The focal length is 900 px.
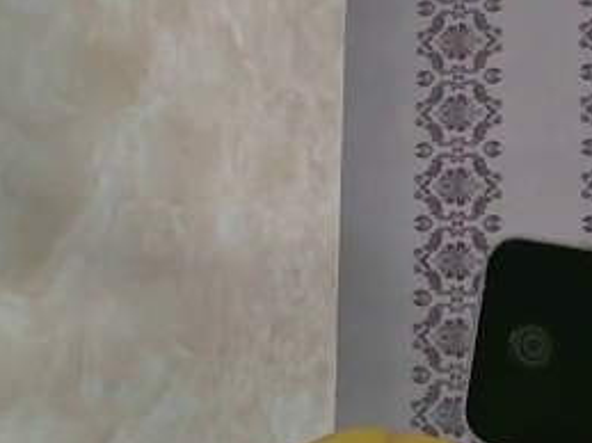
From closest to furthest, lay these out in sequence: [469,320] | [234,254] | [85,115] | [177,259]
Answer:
[85,115]
[177,259]
[234,254]
[469,320]

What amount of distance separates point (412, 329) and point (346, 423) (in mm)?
91

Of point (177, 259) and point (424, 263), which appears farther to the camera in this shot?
point (424, 263)

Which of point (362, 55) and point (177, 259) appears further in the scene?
point (362, 55)

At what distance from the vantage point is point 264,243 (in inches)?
20.98

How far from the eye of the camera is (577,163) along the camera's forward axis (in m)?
0.68

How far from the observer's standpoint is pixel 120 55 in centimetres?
39.1

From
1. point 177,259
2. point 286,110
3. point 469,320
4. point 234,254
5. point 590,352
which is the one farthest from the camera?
point 469,320

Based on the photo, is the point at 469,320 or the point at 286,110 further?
the point at 469,320

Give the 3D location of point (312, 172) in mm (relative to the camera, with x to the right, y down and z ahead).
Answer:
(12, -33, 606)

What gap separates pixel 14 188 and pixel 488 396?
211 millimetres

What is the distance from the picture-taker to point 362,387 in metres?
0.72

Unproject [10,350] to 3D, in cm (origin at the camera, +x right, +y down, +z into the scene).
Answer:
(-10.0, 4.5, 33.2)

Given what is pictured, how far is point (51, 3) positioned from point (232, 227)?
0.18 metres

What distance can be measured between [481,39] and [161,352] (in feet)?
1.35

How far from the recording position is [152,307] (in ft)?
1.38

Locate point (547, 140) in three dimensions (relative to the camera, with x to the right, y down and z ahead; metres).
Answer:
(0.197, -0.063, 0.689)

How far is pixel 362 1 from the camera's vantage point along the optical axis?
2.463ft

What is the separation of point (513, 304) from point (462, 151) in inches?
21.55

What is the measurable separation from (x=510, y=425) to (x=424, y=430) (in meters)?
0.55

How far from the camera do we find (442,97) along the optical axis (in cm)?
72.2

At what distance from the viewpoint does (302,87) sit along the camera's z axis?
59.1 cm

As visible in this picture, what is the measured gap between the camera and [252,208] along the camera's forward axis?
20.41 inches
